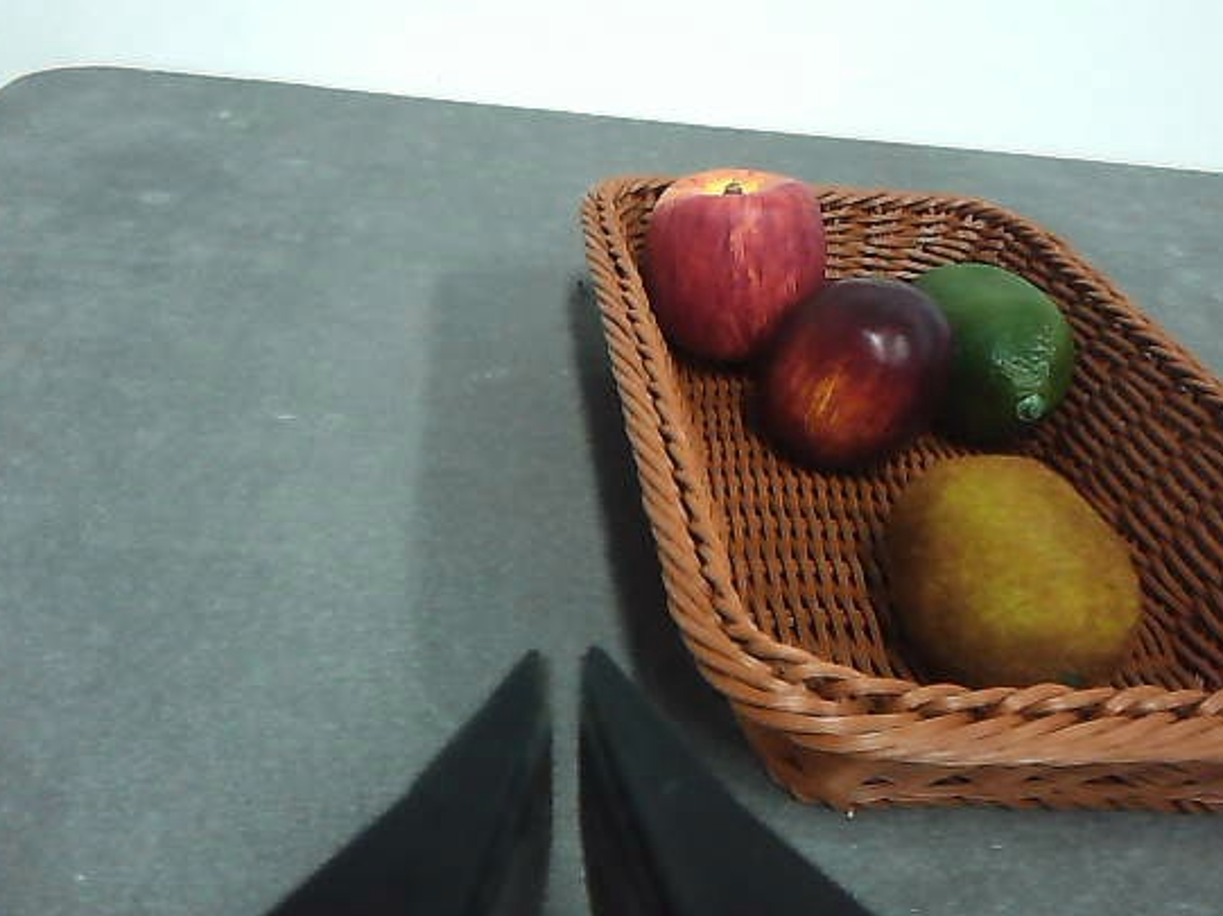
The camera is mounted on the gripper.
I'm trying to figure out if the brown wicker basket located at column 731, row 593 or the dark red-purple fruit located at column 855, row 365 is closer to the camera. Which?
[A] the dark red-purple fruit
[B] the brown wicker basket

B

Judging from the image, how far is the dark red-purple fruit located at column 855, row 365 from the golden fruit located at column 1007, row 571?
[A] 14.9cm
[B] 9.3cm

B

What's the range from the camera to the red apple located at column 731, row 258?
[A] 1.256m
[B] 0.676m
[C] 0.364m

C

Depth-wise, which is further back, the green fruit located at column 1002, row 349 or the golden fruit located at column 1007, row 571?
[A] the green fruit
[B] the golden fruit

A

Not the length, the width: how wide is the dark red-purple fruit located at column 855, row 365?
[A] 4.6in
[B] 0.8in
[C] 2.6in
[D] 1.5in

C

